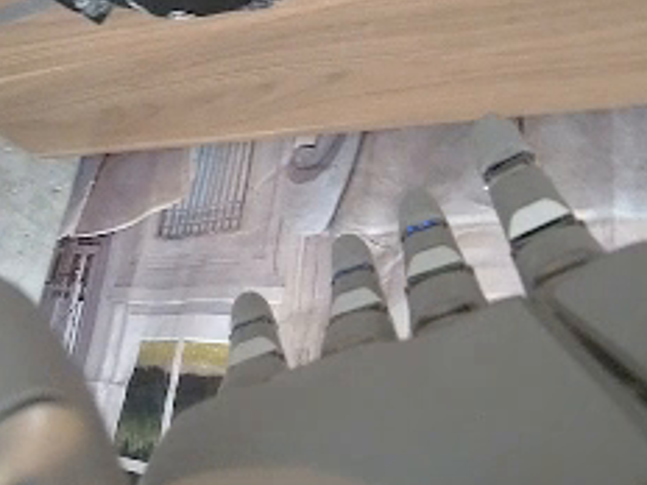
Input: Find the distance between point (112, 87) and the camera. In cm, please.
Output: Approximately 66.7 cm.
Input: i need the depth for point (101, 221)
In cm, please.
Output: Roughly 81.2 cm.
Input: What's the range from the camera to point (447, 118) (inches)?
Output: Its depth is about 23.1 in.
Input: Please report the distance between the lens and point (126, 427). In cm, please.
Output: Point (126, 427) sits about 69.3 cm away.
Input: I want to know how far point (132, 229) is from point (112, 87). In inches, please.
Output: About 7.6 in apart.
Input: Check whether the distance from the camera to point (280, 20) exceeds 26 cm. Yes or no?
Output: Yes.
